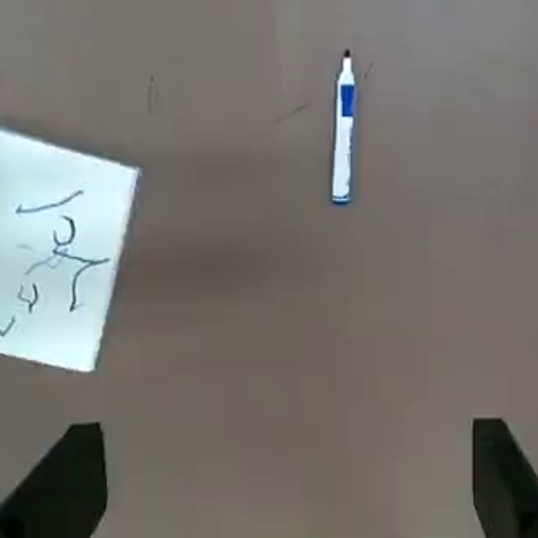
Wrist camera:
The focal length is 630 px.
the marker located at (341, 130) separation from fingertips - 417 mm
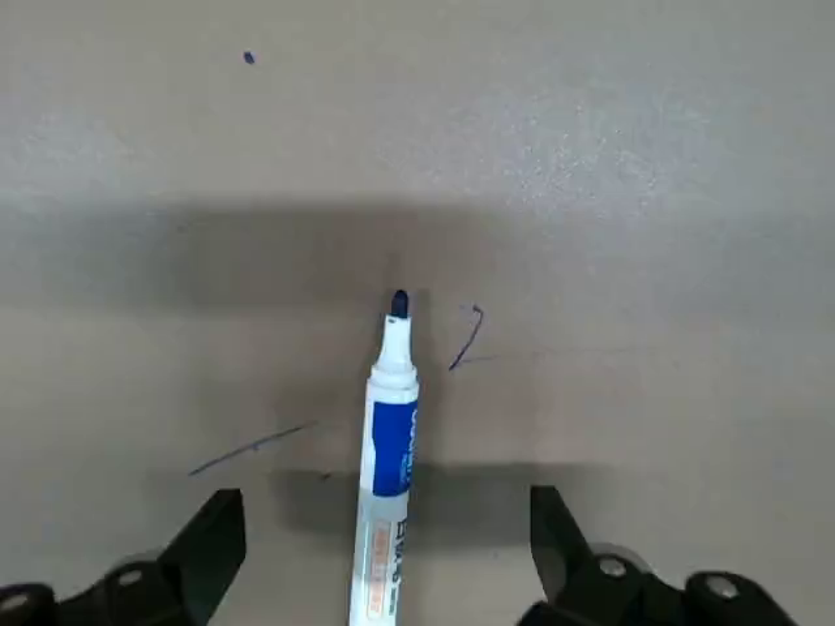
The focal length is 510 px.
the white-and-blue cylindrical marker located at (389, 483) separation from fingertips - 14 mm
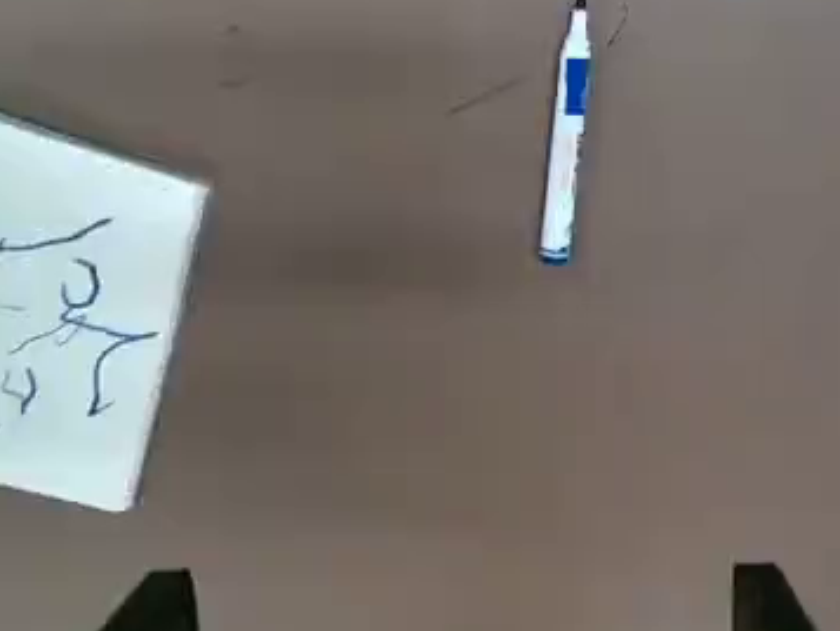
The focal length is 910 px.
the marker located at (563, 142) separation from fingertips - 326 mm
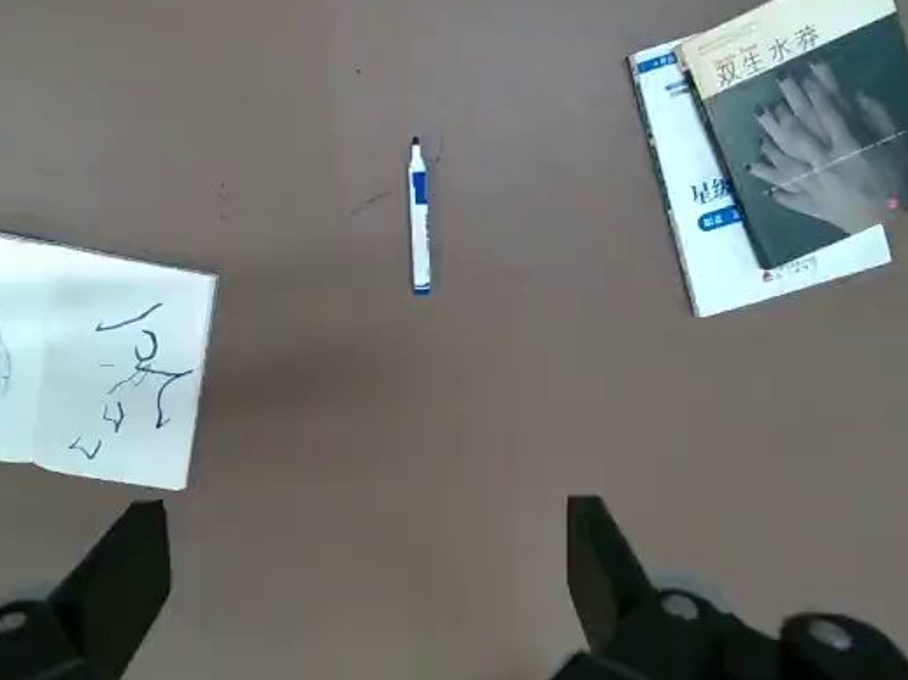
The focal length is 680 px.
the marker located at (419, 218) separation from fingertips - 449 mm
